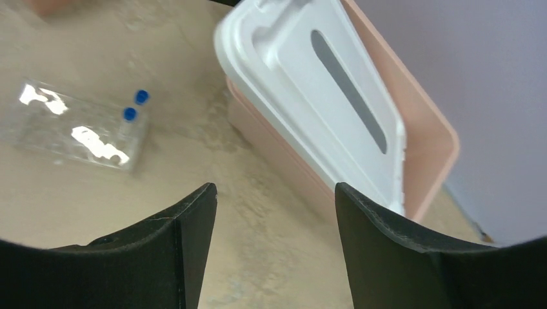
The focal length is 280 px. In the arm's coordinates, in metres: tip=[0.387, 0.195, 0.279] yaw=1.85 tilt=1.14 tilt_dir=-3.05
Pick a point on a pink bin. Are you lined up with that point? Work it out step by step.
Pink bin: at (431, 136)
Where the gripper would land if lowered straight down: (206, 206)
Gap right in the image ≈ 0.304 m
Gap up in the image ≈ 0.101 m
Image right, in the arm's axes = (cos(yaw), sin(yaw)) = (cos(1.85), sin(1.85)) = (-0.276, 0.961)
Image up, in the arm's axes = (-sin(yaw), cos(yaw)) = (-0.961, -0.276)
Move = gap right * image right + gap up * image up = 0.304 * (-0.276, 0.961) + 0.101 * (-0.961, -0.276) = (-0.181, 0.264) m
New position = tip + move = (0.387, 0.195) + (-0.181, 0.264) = (0.206, 0.459) m
Length of the move = sqrt((-0.181)^2 + 0.264^2) = 0.320 m
Lined up (within 0.02 m)? 0.320 >= 0.02, so no
